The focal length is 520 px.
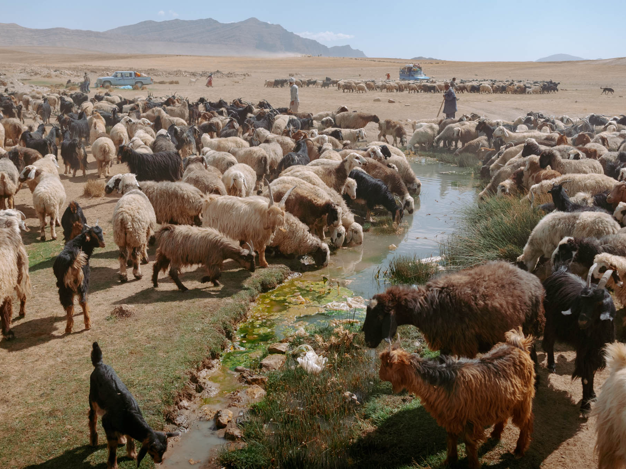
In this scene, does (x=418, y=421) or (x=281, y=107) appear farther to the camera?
(x=281, y=107)

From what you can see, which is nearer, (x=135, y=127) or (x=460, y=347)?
(x=460, y=347)

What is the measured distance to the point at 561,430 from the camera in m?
4.87

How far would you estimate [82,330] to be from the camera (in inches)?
250

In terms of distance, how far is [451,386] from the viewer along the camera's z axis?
410cm

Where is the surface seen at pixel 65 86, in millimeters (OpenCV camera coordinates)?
(-20525, -12321, 42573)

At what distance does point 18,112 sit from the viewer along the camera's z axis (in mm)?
23410

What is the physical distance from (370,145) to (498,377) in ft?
38.8

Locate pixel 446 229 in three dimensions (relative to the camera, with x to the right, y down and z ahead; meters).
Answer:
(3.05, -0.12, 11.78)

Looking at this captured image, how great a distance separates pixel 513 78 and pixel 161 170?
212 ft

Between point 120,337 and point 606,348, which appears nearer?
point 606,348

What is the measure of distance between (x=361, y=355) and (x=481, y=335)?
1.57m

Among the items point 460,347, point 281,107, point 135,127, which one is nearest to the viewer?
point 460,347

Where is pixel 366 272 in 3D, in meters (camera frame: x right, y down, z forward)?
(0.97, 0.68, 9.33)

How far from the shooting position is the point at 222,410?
16.8 feet

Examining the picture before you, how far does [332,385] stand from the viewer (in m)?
5.54

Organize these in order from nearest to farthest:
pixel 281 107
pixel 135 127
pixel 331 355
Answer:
pixel 331 355 → pixel 135 127 → pixel 281 107

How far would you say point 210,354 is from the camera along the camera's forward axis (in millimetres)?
6168

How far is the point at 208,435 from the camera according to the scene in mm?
4869

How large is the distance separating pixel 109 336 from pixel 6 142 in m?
15.5

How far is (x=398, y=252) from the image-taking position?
406 inches

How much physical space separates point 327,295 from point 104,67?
242 ft

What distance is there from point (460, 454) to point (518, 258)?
436cm
